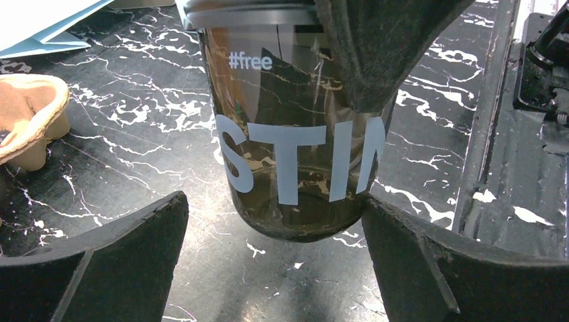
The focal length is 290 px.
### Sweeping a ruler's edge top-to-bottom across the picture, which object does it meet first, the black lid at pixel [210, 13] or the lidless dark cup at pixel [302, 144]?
The black lid.

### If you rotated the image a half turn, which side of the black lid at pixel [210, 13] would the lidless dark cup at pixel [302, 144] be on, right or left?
Left.

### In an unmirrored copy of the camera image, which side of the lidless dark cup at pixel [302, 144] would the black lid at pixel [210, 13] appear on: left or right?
Left.

